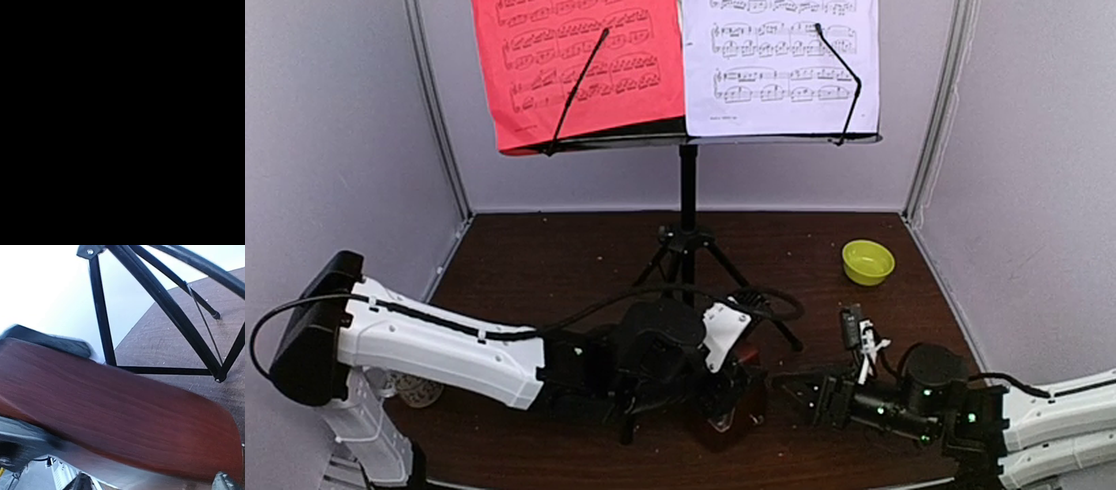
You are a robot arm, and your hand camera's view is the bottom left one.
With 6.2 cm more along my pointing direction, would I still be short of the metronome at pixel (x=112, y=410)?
No
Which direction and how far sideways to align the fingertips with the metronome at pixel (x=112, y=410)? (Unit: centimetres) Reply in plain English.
The horizontal offset in the image from the tool tip to the metronome at pixel (x=112, y=410) is 2.2 cm left.
